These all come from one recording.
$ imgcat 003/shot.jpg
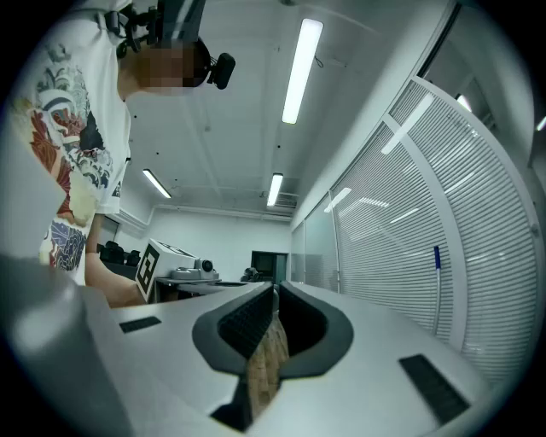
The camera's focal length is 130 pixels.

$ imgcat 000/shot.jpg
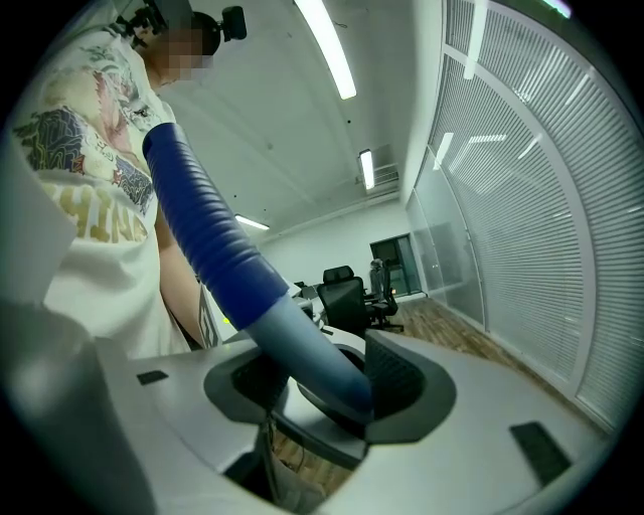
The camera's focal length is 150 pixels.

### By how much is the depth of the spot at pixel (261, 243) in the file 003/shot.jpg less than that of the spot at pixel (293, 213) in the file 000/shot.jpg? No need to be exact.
0.7 metres

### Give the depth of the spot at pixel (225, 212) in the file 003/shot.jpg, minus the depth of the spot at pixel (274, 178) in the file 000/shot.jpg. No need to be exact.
0.8 metres

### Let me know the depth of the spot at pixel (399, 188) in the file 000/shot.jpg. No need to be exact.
~3.4 metres

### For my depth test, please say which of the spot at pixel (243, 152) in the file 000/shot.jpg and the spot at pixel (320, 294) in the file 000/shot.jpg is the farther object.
the spot at pixel (243, 152) in the file 000/shot.jpg

